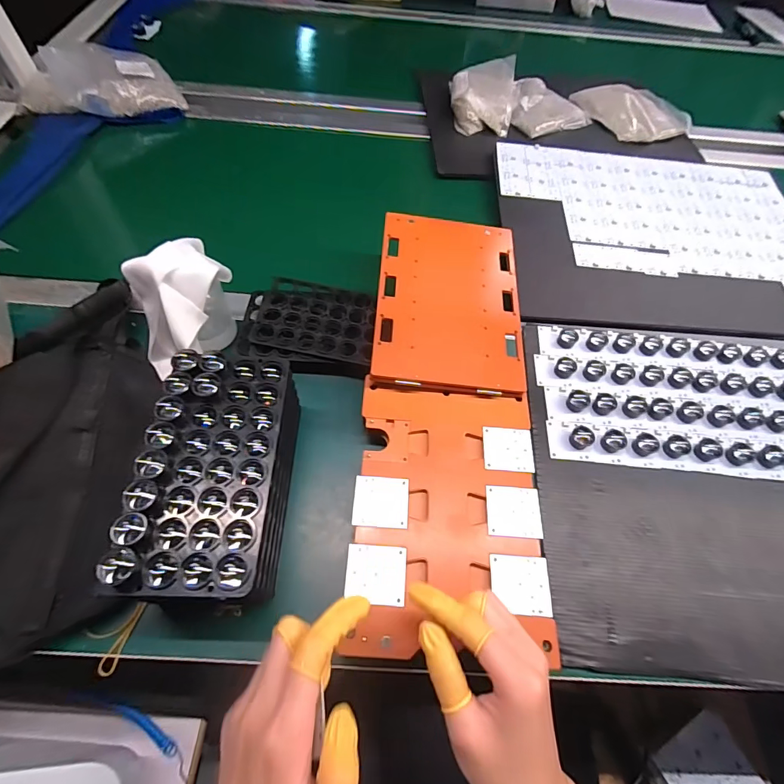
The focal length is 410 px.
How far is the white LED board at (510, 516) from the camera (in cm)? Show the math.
Edges: (486, 513), (540, 513)
Actual size ≈ 4.8 cm
Size in the image = 540 - 486 = 54 px
Distance = focal length * actual size / size in the image = 410 * 4.8 / 54 = 36.4 cm
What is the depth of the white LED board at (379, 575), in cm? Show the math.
Edges: (375, 545), (375, 605)
Actual size ≈ 4.9 cm
Size in the image = 605 - 545 = 60 px
Distance = focal length * actual size / size in the image = 410 * 4.9 / 60 = 33.5 cm
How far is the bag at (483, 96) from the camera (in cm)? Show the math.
Edges: (498, 58), (498, 136)
Actual size ≈ 14.3 cm
Size in the image = 136 - 58 = 78 px
Distance = focal length * actual size / size in the image = 410 * 14.3 / 78 = 75.2 cm
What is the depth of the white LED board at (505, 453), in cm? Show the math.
Edges: (483, 450), (532, 450)
Actual size ≈ 4.9 cm
Size in the image = 532 - 483 = 49 px
Distance = focal length * actual size / size in the image = 410 * 4.9 / 49 = 41.0 cm
